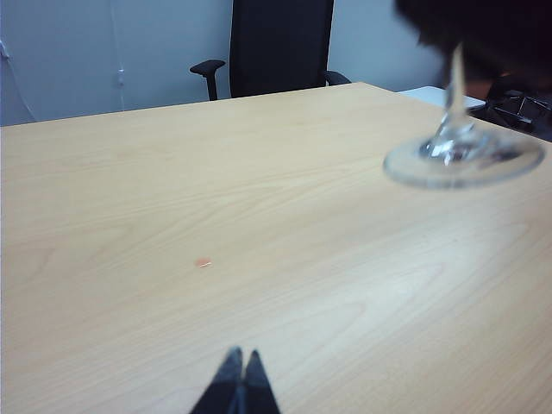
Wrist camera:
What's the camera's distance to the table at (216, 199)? 17.8 inches.
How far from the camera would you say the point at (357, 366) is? 10.6 inches.
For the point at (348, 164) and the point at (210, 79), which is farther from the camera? The point at (210, 79).
